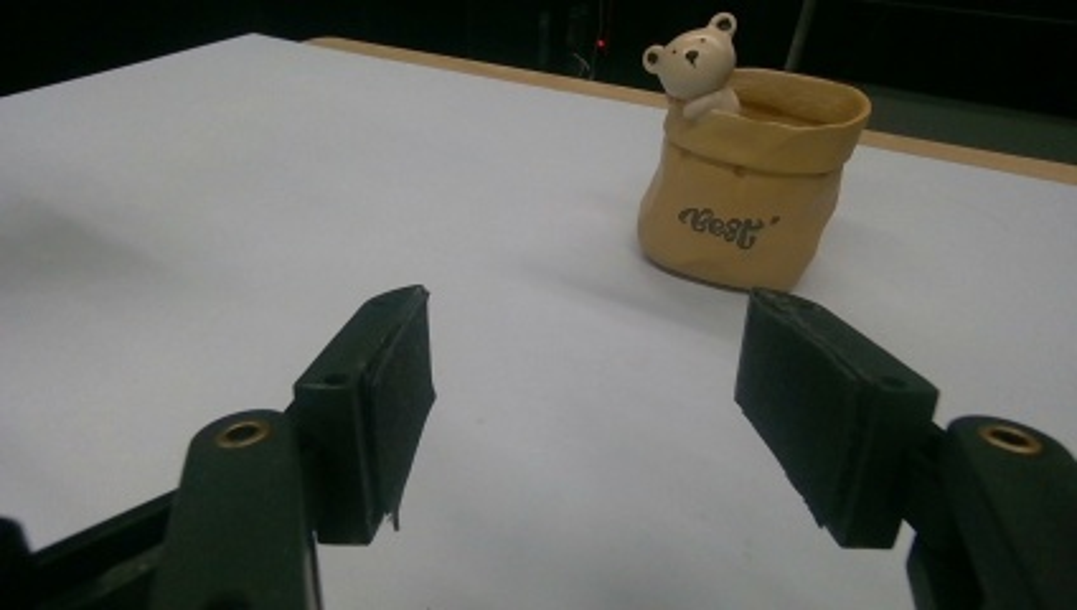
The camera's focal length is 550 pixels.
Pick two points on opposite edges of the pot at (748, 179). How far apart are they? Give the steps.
Real size ≈ 10.0 cm
Edge pixels: (685, 275), (761, 70)
Apparent size = sqrt((761 - 685)^2 + (275 - 70)^2) = 219 px
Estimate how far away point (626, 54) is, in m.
1.90
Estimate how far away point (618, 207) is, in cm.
31.0
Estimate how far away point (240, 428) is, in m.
0.07
